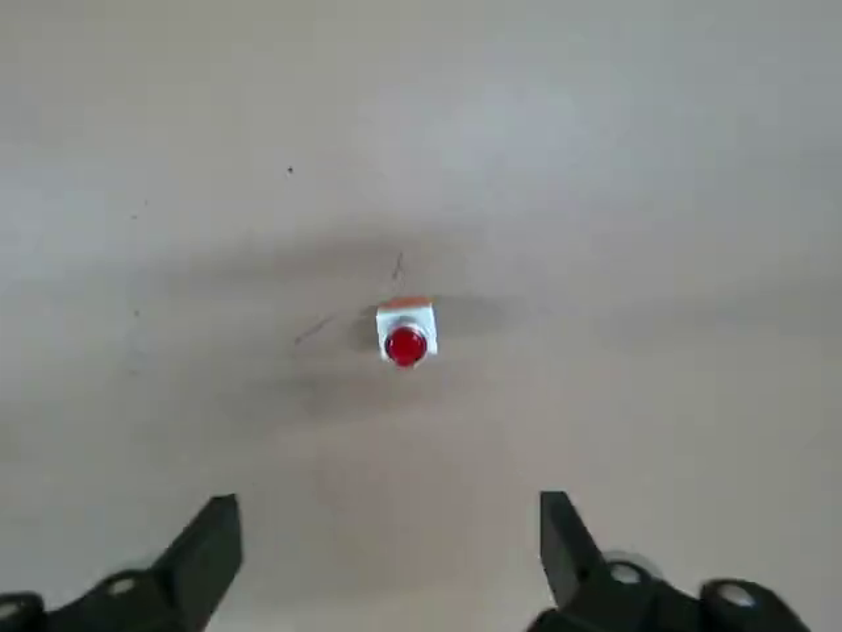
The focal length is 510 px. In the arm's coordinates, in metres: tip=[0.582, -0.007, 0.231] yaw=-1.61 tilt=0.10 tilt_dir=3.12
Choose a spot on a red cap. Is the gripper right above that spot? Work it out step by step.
Red cap: at (404, 341)
Spot straight below the gripper: (408, 358)
Offset right in the picture ≈ -0.001 m
Offset up in the picture ≈ 0.009 m
Picture right, in the arm's axes = (cos(yaw), sin(yaw)) = (cos(-1.61), sin(-1.61)) = (-0.039, -0.999)
Picture up, in the arm's axes = (-sin(yaw), cos(yaw)) = (0.999, -0.039)
Move = offset right × picture right + offset up × picture up = -0.001 × (-0.039, -0.999) + 0.009 × (0.999, -0.039) = (0.009, 0.001) m
Goal = tip + move = (0.582, -0.007) + (0.009, 0.001) = (0.591, -0.006) m
Length of the move = √(0.009² + 0.001²) = 0.009 m
Lined up (within 0.02 m)? 0.009 < 0.02, so yes
